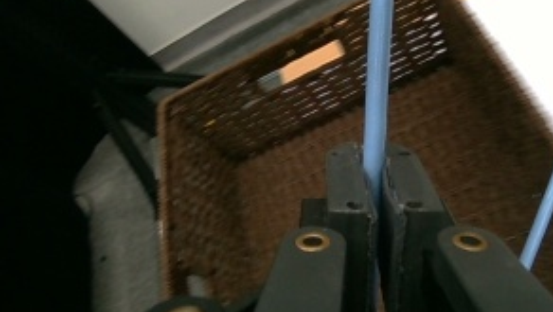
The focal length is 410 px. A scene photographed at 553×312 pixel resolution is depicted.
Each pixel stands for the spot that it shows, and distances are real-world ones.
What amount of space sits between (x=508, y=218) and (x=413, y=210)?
27.6cm

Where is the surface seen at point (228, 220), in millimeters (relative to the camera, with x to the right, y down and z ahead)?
(-44, 60, 395)

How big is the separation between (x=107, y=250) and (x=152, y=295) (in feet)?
0.868

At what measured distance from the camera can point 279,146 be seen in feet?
1.438

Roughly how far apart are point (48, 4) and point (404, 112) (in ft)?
3.562

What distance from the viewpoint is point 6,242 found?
115.6 cm

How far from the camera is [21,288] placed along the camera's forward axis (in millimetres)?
1142

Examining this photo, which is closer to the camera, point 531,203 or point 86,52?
point 531,203

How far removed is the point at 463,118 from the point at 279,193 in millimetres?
189

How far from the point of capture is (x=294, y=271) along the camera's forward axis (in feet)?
0.214

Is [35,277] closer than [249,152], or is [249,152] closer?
[249,152]

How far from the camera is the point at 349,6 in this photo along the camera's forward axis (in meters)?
0.324

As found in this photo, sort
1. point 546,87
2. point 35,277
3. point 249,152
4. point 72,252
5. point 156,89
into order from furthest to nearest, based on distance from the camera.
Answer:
point 156,89 → point 72,252 → point 35,277 → point 249,152 → point 546,87

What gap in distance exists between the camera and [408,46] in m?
0.366

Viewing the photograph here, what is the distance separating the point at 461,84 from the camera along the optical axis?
1.206 ft

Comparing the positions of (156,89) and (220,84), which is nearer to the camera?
(220,84)

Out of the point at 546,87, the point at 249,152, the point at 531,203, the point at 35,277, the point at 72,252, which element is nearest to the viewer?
the point at 531,203

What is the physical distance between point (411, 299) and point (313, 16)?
146.9cm

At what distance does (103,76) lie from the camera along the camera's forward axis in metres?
1.295

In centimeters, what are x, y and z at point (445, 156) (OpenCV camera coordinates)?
(14.9, 0.0, 34.7)

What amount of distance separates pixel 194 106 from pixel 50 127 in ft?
3.805

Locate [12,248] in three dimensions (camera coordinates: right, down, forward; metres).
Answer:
(-0.686, 0.243, 1.164)

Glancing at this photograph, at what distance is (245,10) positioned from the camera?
152.4 cm
